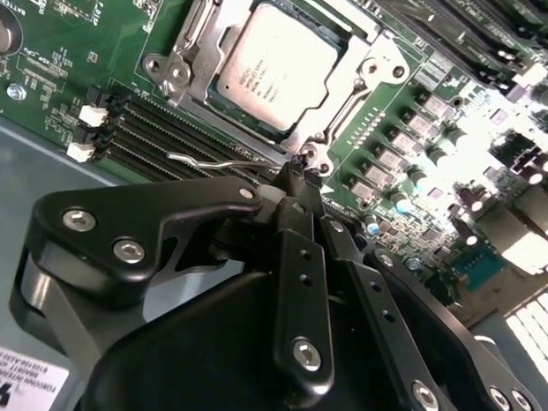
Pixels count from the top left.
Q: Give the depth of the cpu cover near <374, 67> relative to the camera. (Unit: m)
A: 0.150
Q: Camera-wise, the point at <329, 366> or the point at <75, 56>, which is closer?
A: point at <329, 366>
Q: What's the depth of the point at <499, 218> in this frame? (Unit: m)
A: 0.182
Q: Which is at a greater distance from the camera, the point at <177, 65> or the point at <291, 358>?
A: point at <177, 65>
